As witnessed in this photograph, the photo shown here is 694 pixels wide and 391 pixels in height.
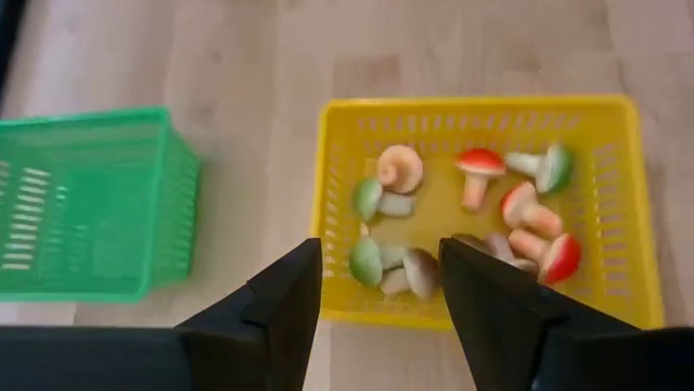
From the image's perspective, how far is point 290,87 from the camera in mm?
262

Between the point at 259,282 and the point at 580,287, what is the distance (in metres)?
0.183

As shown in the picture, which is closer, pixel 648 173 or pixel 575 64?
pixel 648 173

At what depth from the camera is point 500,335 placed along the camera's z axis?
0.072 meters

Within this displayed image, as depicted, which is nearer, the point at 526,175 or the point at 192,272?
the point at 526,175

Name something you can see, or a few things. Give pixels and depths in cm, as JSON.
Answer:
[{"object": "yellow basket", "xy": [476, 106], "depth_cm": 17.8}]

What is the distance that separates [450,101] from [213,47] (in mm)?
206

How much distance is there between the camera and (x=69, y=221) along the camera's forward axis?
265 mm

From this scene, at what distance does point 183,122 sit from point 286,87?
85 millimetres

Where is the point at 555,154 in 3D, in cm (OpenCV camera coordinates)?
(11.2, -2.4, 19.0)

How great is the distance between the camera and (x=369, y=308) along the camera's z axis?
0.171 m

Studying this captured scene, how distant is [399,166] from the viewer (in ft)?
0.695

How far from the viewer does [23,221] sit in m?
0.254

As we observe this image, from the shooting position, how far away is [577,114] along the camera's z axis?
0.174 meters

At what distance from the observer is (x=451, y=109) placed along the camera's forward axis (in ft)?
0.591

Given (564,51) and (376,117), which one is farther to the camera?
(564,51)

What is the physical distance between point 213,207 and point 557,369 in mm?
235

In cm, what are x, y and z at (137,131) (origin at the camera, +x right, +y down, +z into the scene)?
(-13.7, -4.3, 22.4)
